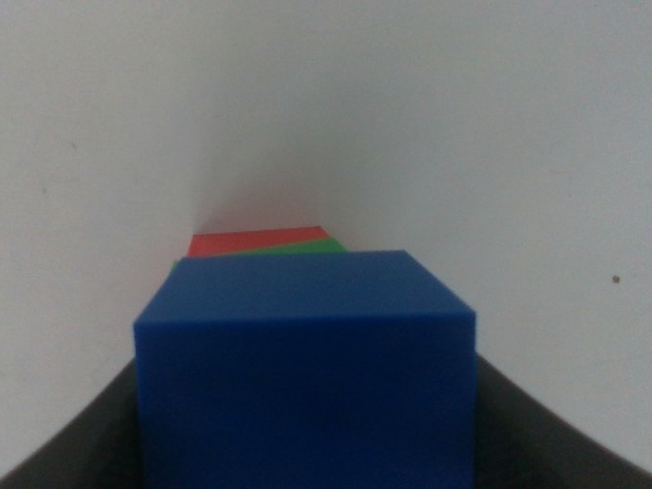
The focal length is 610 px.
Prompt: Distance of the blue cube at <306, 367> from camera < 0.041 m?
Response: No.

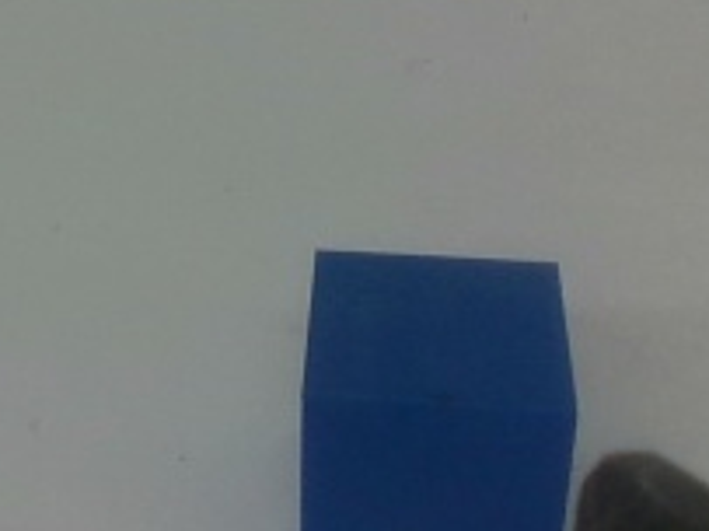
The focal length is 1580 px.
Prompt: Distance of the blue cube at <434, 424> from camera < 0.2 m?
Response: No.

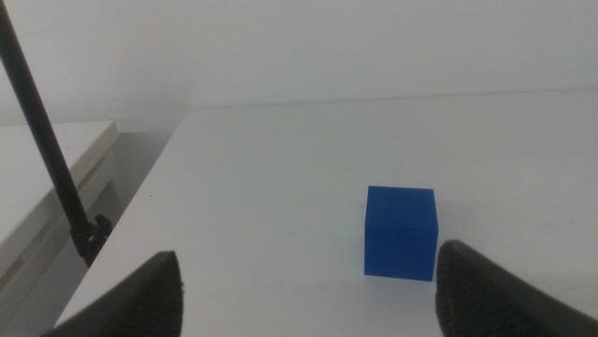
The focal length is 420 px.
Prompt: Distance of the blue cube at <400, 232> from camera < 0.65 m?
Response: Yes.

